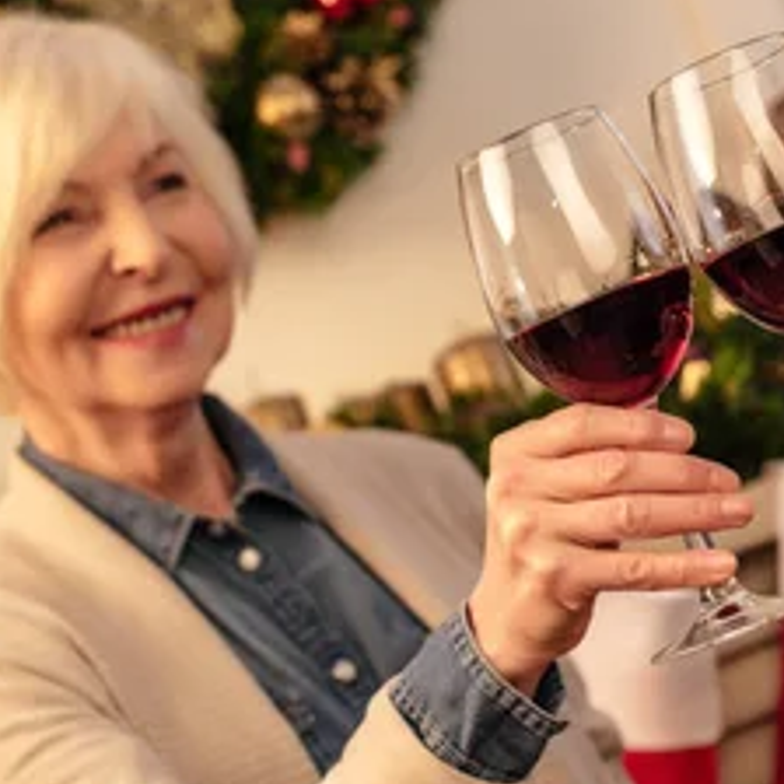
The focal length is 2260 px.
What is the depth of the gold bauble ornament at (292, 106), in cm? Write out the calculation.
Opposite edges: (254, 106), (322, 106)
Physical size ~ 8.8 cm
Apparent size = 322 - 254 = 68 px
Depth = focal length * physical size / apparent size = 2260 * 8.8 / 68 = 292.5 cm
